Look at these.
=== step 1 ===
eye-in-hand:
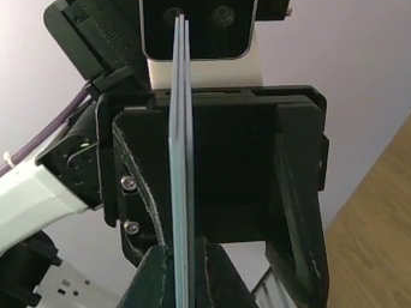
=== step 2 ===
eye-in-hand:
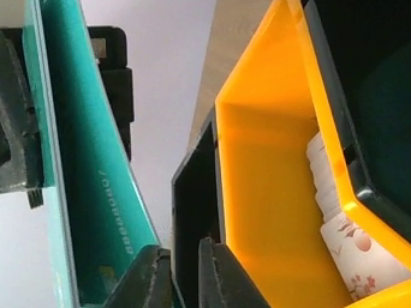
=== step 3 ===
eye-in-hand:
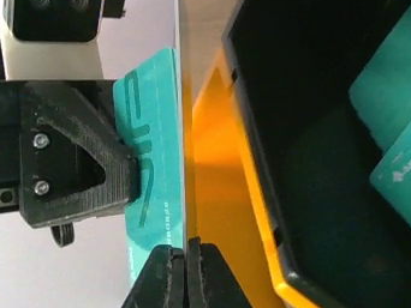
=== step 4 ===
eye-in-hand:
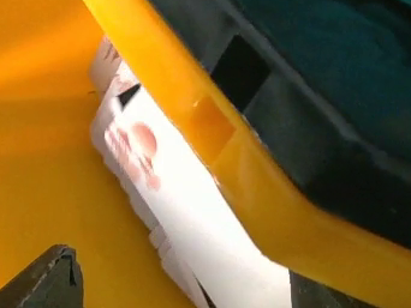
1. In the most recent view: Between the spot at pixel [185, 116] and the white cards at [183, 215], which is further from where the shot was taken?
the white cards at [183, 215]
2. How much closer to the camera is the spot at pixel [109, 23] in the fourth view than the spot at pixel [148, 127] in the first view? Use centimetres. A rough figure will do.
10 centimetres
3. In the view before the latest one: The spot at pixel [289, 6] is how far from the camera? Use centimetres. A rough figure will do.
24 centimetres
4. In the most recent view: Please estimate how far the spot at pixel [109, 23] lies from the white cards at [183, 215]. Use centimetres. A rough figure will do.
9 centimetres
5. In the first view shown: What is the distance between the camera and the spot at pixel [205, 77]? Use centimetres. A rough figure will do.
21 centimetres
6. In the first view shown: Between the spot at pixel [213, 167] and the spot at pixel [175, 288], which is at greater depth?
the spot at pixel [213, 167]
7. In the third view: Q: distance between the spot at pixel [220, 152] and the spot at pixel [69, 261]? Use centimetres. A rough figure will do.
51 centimetres
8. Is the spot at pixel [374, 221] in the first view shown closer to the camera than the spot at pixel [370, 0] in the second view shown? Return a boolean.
false
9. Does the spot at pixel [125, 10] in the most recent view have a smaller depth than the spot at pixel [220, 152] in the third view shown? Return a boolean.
true
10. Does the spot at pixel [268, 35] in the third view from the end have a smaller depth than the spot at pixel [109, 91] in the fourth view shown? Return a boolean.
false
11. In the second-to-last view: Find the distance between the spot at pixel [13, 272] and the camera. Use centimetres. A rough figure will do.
73 centimetres
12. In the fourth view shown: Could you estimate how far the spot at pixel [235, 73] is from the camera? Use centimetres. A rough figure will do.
6 centimetres
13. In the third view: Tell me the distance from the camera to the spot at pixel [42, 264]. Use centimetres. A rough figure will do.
74 centimetres
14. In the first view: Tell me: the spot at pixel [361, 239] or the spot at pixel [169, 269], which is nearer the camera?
the spot at pixel [169, 269]
